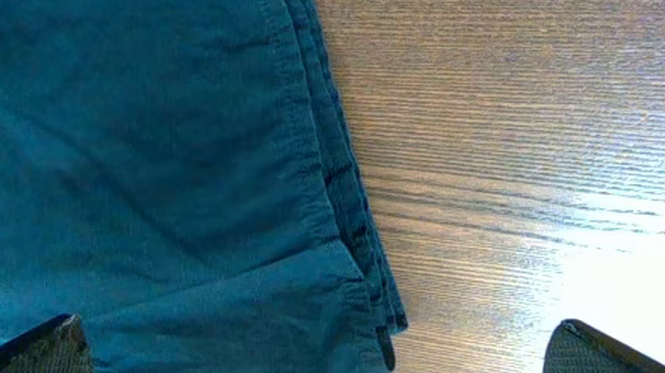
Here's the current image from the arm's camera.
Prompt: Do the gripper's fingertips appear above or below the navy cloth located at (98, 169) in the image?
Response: below

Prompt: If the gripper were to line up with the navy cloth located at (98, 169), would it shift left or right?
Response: left

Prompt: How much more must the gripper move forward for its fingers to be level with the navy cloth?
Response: 19.3 cm

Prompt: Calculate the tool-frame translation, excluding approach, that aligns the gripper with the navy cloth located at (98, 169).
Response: left: 13.3 cm and down: 5.5 cm

